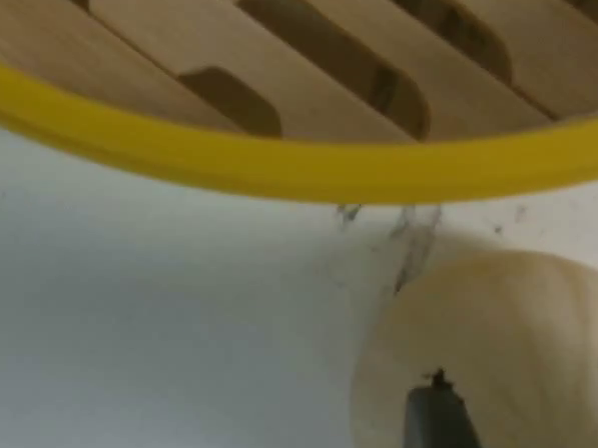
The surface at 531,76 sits 14.3 cm from the camera.
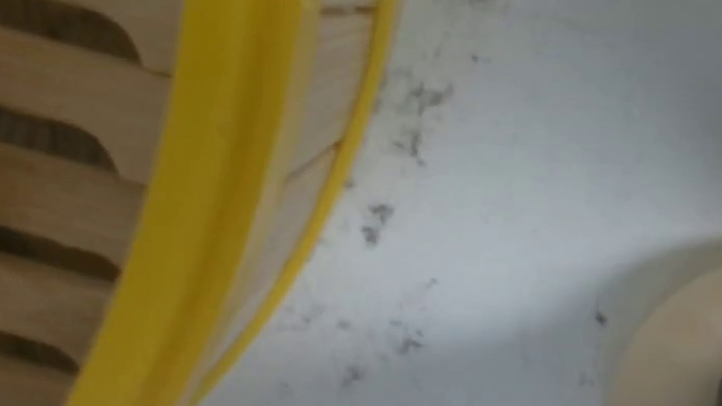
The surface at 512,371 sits 14.5 cm from the camera.
